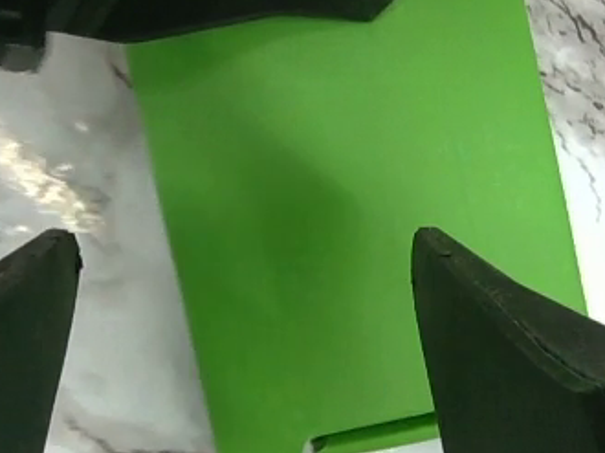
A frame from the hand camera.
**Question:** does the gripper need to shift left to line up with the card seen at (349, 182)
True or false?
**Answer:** false

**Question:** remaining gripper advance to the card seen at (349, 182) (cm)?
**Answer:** 3.3 cm ahead.

